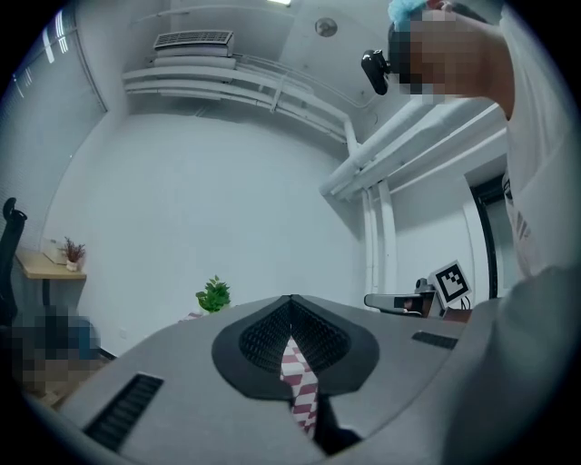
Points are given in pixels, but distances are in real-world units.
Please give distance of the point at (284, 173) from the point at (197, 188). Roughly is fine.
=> 81 cm.
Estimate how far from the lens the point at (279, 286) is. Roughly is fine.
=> 104 cm.
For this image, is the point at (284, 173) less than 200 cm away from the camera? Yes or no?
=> Yes.
